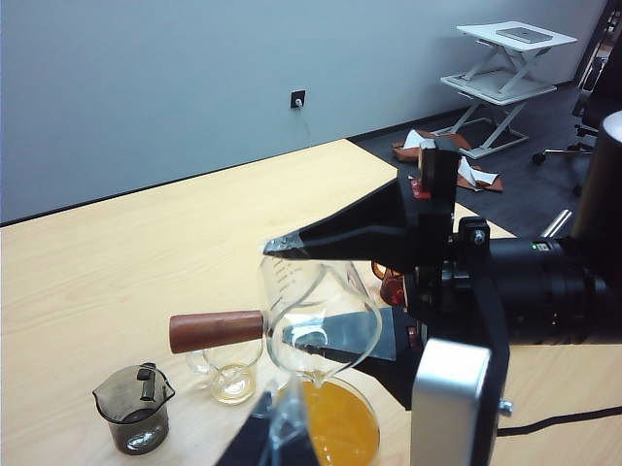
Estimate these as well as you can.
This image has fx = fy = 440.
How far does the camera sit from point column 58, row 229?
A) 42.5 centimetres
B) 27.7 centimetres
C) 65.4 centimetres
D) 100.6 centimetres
C)
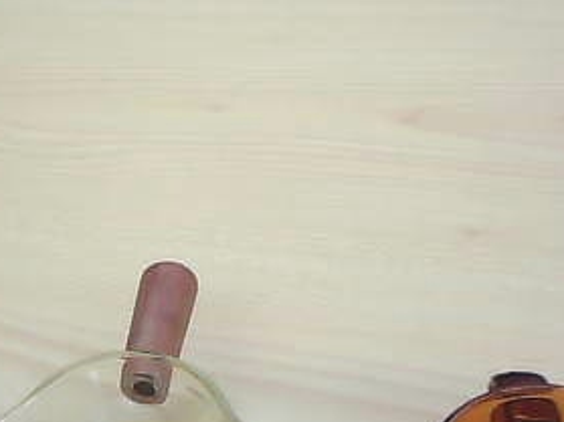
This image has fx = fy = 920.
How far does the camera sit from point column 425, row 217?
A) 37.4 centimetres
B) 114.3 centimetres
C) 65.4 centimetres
A)
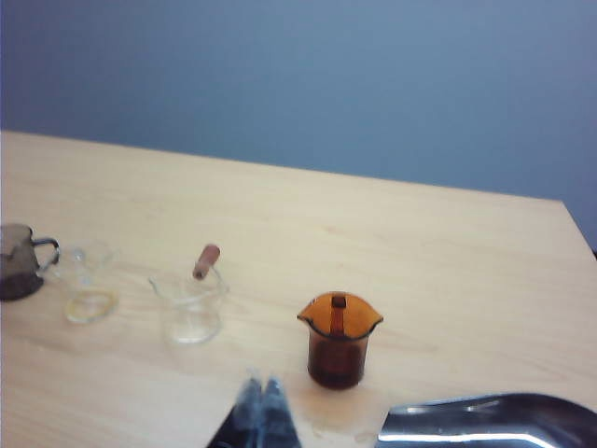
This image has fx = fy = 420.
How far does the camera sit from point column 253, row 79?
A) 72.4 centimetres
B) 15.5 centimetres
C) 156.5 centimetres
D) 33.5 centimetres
A)
